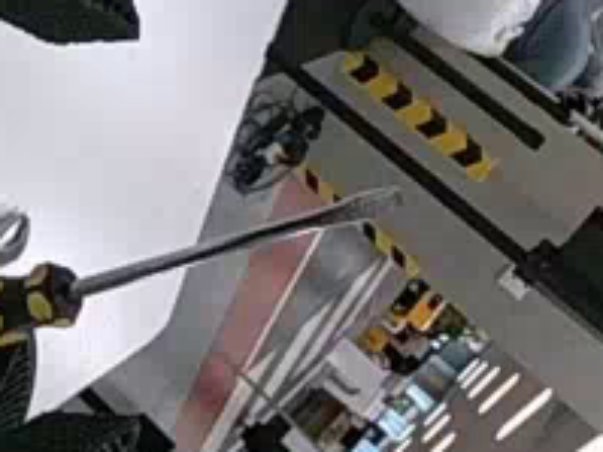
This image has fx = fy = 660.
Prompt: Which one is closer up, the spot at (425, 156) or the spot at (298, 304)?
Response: the spot at (425, 156)

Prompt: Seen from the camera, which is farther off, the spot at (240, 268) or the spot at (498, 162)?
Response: the spot at (240, 268)

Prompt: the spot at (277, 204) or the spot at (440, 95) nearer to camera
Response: the spot at (440, 95)

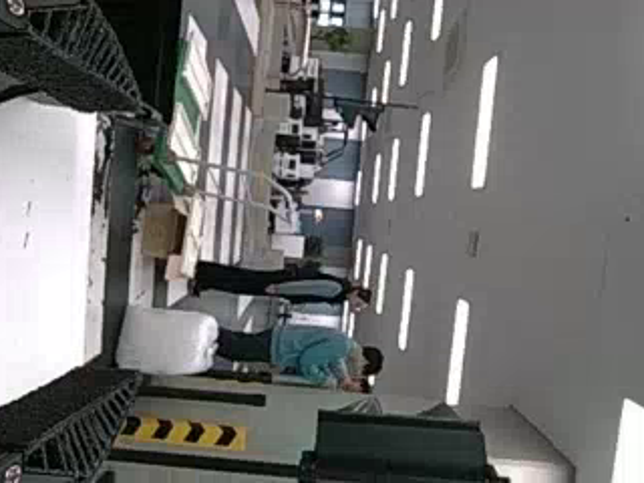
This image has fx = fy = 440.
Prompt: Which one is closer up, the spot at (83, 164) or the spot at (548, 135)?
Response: the spot at (83, 164)

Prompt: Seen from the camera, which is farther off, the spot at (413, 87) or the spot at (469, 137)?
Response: the spot at (413, 87)

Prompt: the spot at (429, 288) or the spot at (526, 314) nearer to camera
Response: the spot at (526, 314)

